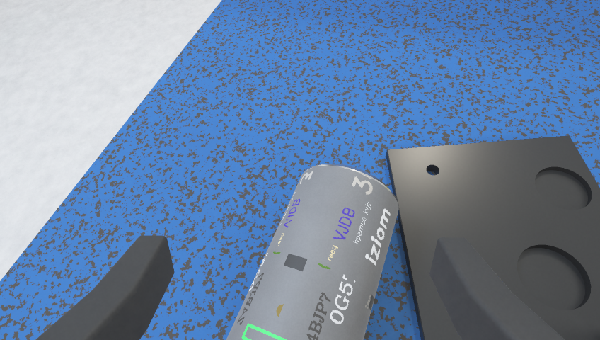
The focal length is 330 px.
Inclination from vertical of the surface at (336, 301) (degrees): 60
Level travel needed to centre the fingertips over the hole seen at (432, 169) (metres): 0.137
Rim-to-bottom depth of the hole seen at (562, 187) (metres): 0.004
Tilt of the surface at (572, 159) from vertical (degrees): 90
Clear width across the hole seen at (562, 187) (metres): 0.034
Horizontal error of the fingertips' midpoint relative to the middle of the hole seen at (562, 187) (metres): 0.189
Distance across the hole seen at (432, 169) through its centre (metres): 0.010
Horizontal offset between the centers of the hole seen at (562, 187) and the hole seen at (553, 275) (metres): 0.066
